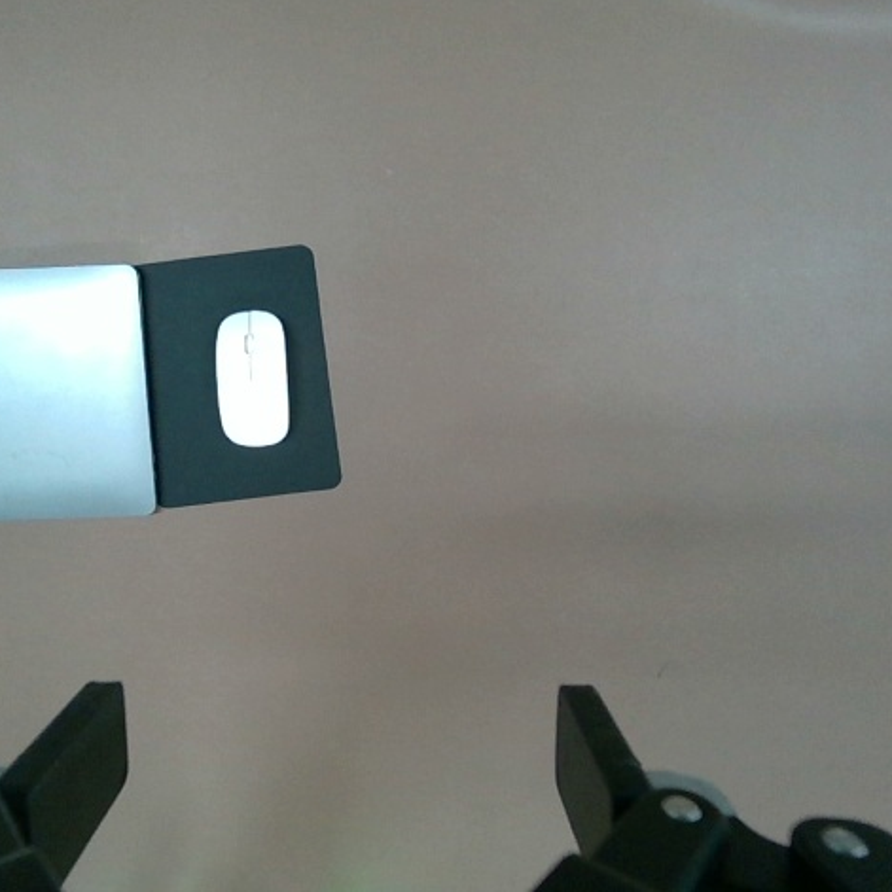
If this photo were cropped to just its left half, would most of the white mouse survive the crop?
yes

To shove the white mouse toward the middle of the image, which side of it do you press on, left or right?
left

